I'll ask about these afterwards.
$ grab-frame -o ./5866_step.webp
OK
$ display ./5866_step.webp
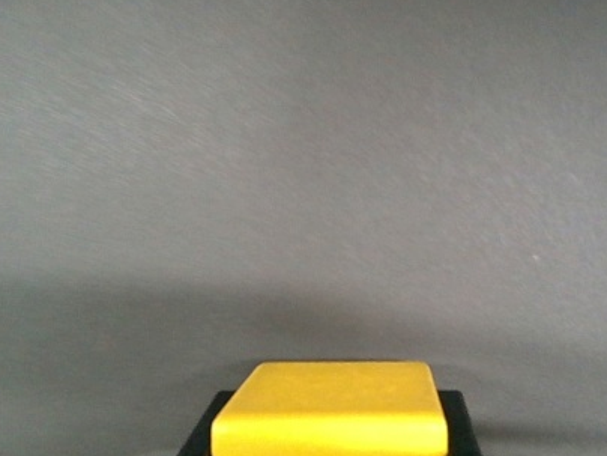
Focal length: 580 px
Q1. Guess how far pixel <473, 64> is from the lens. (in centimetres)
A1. Approximately 17.9 centimetres.

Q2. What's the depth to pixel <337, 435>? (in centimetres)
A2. Approximately 12.5 centimetres.

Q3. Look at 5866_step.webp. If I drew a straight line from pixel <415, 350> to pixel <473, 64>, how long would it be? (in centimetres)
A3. Approximately 9.2 centimetres.

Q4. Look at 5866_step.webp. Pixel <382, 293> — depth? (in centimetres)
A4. Approximately 18.3 centimetres.

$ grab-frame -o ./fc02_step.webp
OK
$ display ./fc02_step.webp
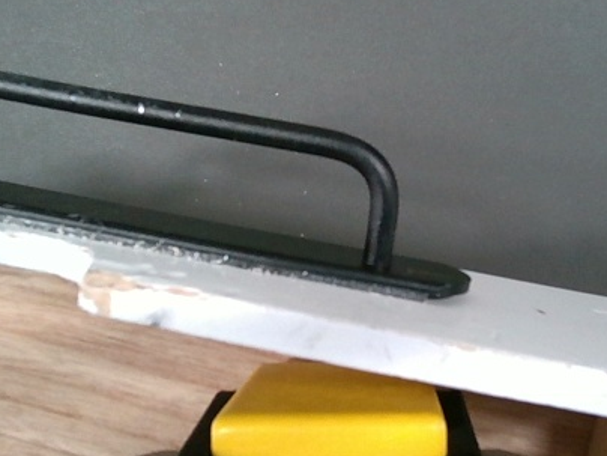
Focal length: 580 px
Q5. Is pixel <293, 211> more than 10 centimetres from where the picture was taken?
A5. Yes.

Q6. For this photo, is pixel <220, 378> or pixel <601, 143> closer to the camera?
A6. Pixel <220, 378>.

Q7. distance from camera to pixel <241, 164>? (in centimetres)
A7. Approximately 29.5 centimetres.

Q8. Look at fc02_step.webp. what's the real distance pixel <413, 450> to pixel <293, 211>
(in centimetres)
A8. Approximately 18.6 centimetres.

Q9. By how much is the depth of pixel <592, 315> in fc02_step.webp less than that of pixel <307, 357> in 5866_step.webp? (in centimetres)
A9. 3.8 centimetres.

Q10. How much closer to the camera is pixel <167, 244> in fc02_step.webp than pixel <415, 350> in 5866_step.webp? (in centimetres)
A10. 4.3 centimetres.

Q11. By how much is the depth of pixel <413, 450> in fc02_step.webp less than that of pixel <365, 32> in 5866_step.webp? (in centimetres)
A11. 6.5 centimetres.

